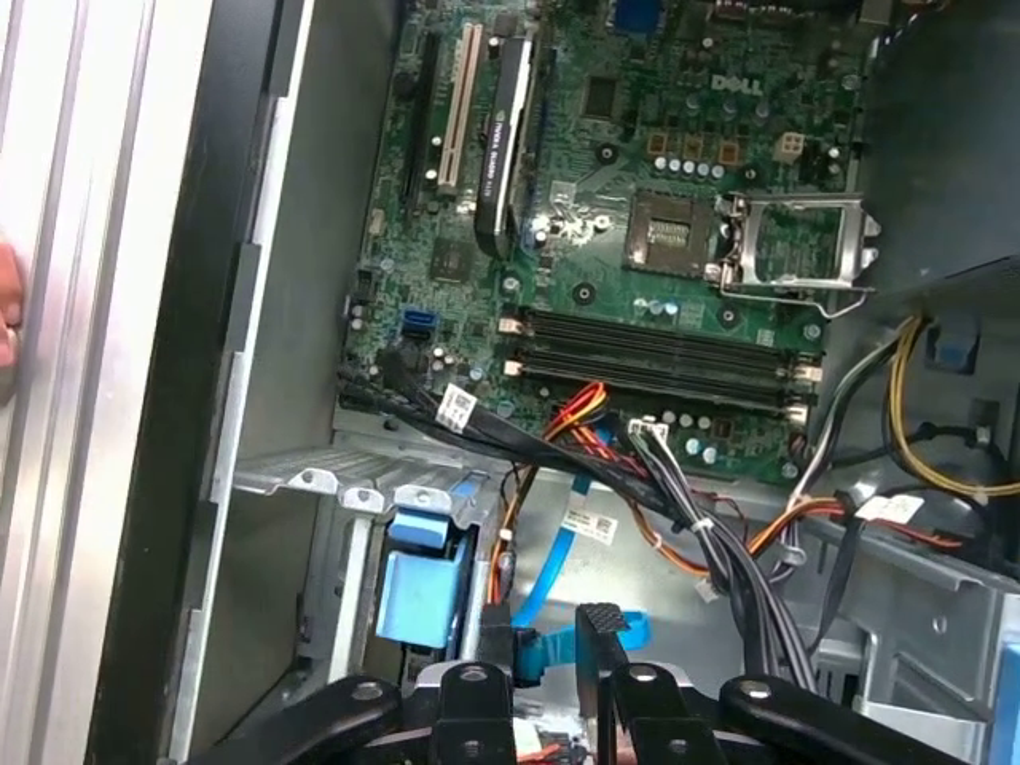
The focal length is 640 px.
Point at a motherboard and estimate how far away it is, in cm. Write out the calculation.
Pixel: (611, 200)
Endpoints: (378, 165), (868, 256)
Apparent size = sqrt((868 - 378)**2 + (256 - 165)**2) = 498 px
Actual size ~ 25.0 cm
Distance from the camera = focal length * actual size / apparent size = 640 * 25.0 / 498 = 32.1 cm
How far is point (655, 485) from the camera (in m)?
0.273
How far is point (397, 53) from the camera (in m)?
0.340
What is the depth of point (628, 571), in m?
0.342
